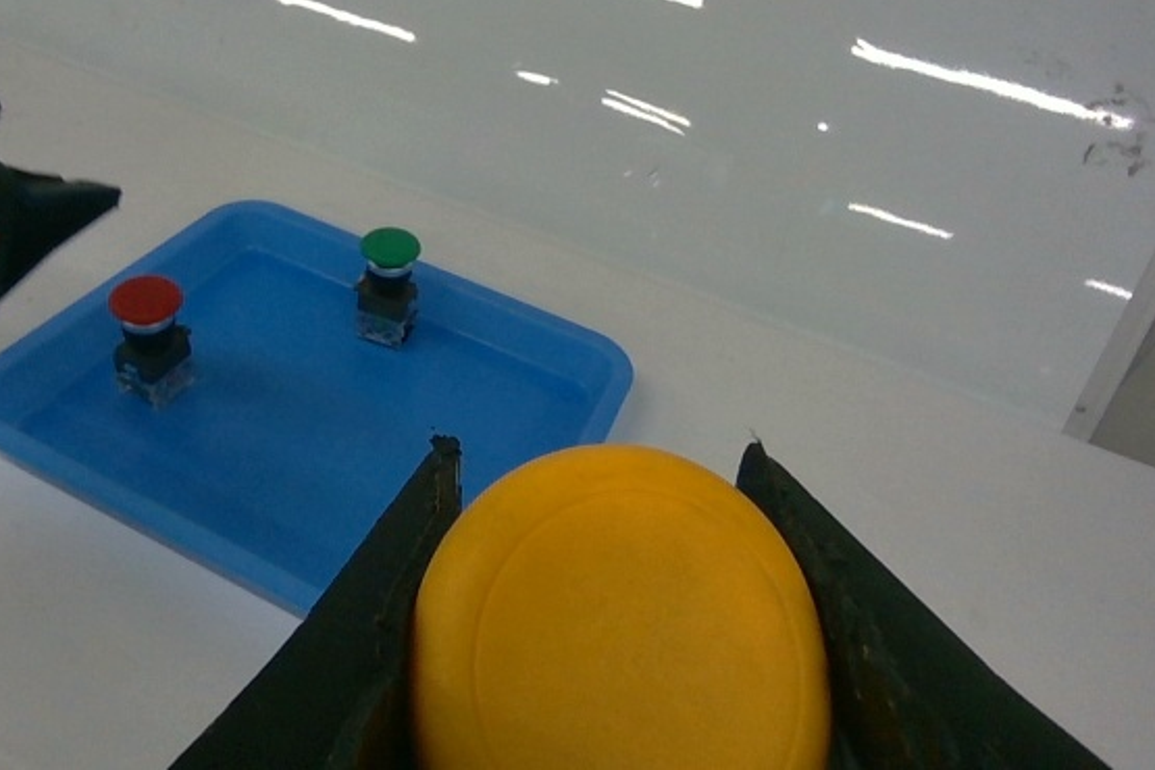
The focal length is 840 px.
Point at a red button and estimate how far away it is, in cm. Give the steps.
Location: (144, 302)
Endpoints: (109, 301), (182, 301)
Apparent size = 182 − 109 = 73 px
Actual size ≈ 3.8 cm
Depth = focal length × actual size ÷ apparent size = 840 × 3.8 ÷ 73 = 43.7 cm
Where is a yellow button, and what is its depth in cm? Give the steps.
Location: (617, 619)
Endpoints: (417, 607), (812, 607)
Apparent size = 812 − 417 = 395 px
Actual size ≈ 3.5 cm
Depth = focal length × actual size ÷ apparent size = 840 × 3.5 ÷ 395 = 7.4 cm
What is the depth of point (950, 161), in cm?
61.5
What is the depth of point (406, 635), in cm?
6.9
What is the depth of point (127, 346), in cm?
47.4
